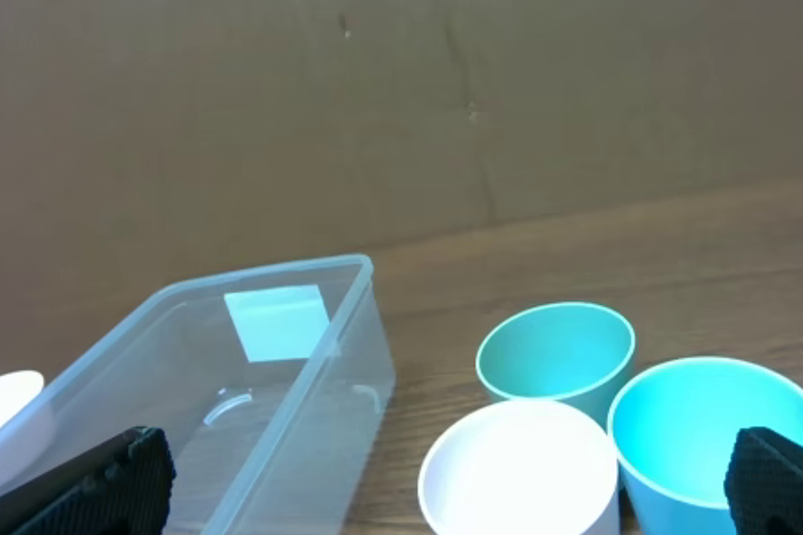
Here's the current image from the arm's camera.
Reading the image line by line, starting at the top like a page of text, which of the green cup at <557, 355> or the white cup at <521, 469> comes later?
The white cup.
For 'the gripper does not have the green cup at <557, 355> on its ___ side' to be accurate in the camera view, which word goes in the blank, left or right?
Left.
